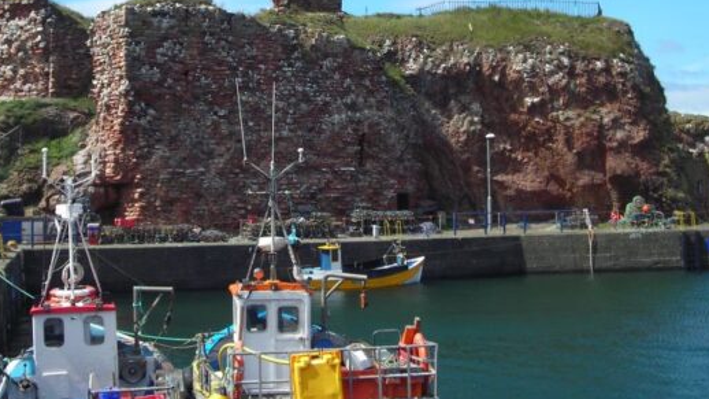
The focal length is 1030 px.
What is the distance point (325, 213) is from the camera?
44462 millimetres

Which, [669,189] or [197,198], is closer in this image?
[197,198]

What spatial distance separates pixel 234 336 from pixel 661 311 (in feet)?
63.6

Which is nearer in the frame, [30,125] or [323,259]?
[323,259]

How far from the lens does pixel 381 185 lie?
1817 inches

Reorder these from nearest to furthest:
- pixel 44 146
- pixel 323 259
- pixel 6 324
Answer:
1. pixel 6 324
2. pixel 323 259
3. pixel 44 146

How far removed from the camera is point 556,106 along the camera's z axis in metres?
49.8

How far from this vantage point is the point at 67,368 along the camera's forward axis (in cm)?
1506

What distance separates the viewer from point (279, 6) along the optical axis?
2033 inches

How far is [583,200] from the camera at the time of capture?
49.5 m

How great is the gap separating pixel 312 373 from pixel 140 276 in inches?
999

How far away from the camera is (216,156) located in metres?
43.2

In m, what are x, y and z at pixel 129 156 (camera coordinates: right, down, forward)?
(-9.21, -1.74, 41.72)

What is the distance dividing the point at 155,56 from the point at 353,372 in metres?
31.1

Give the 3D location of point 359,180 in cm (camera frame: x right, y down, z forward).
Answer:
(21, -85, 4570)

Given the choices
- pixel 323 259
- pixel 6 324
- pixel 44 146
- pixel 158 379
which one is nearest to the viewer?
pixel 158 379

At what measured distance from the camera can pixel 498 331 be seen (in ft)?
92.5

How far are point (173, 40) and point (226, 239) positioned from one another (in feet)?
29.5

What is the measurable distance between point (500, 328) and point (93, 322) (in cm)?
1564

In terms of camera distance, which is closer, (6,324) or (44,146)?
(6,324)

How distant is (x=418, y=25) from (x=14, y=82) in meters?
20.2

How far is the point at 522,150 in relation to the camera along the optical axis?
49.8 metres

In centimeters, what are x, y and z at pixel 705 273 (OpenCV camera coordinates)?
(1445, 304, 4308)
